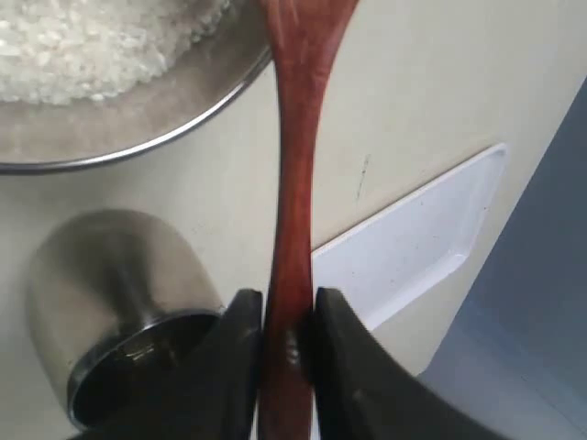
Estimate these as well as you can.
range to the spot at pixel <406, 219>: 40 cm
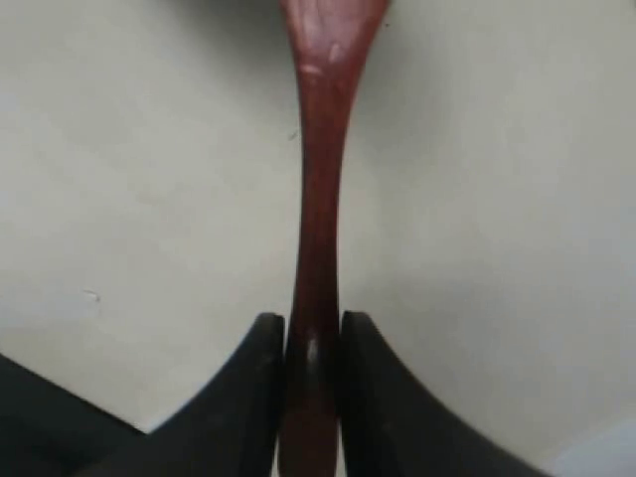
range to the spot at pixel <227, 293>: 26 cm
